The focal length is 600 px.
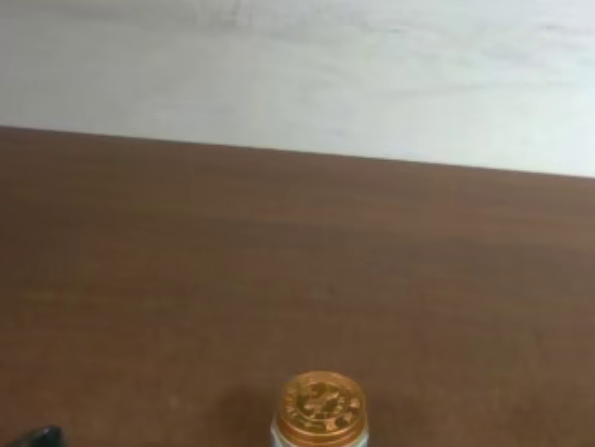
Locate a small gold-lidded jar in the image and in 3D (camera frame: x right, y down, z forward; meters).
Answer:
[323, 438], at (0.011, 0.090, 0.250)

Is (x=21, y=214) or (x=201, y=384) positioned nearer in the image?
(x=201, y=384)

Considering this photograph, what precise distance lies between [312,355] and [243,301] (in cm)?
7.0

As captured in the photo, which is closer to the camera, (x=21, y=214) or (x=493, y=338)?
(x=493, y=338)

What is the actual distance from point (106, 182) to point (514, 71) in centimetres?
39.8

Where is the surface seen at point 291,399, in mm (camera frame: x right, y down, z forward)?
(-2, 78, 267)

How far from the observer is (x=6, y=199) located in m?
0.534

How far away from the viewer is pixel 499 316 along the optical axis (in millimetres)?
403

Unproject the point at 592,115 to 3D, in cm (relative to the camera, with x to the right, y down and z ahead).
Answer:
(29.9, -10.9, 58.1)

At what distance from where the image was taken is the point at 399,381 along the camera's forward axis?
1.138 feet

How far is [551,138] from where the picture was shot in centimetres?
59.9

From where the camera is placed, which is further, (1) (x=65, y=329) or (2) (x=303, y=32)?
(2) (x=303, y=32)

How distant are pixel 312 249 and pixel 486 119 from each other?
0.253 meters

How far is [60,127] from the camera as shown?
0.671 metres

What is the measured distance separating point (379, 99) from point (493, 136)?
0.411 feet

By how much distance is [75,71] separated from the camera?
0.639 meters

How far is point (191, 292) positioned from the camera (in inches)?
16.68

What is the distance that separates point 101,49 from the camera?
2.047 ft
